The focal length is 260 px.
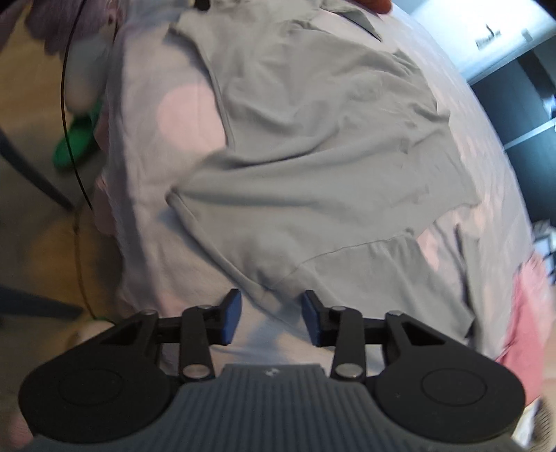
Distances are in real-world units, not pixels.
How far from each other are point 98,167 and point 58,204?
0.548ft

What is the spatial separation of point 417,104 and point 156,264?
0.51m

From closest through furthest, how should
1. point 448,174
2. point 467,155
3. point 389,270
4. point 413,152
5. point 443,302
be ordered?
point 389,270, point 443,302, point 413,152, point 448,174, point 467,155

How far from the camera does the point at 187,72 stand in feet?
0.68

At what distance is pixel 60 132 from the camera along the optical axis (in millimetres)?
538

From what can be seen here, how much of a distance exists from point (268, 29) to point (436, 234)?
37.3 centimetres

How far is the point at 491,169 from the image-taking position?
0.65m

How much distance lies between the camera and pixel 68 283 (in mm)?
474

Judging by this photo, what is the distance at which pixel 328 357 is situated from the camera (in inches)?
7.83

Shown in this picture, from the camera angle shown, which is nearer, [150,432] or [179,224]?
[150,432]

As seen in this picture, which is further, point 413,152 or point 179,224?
point 413,152

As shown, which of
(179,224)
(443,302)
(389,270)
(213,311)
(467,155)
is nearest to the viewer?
(213,311)

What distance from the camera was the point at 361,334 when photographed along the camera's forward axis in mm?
74

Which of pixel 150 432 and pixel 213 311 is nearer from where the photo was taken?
pixel 150 432

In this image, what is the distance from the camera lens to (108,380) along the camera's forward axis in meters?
0.04

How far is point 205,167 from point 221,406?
178mm

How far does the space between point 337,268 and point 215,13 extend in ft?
1.15

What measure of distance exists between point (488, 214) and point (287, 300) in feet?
2.02

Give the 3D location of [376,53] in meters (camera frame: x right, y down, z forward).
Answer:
(0.181, -0.316, 0.354)

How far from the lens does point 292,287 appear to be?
0.20 metres

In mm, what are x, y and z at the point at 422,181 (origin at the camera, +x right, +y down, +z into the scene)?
(217, -75, 333)

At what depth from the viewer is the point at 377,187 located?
27.7 cm

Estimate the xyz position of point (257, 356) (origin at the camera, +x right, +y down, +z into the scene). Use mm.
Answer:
(-12, 91, 176)
